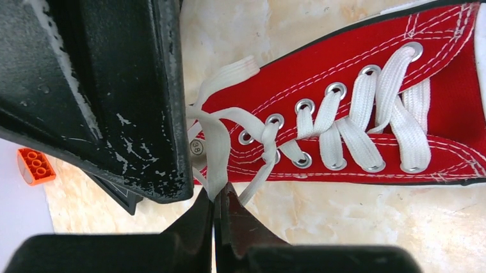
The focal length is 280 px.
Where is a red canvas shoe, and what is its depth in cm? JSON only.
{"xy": [358, 112], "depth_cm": 12.4}
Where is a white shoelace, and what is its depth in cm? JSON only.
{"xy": [377, 84], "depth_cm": 11.9}
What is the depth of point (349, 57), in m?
0.13
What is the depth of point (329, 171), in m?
0.13
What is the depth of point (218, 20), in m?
0.21
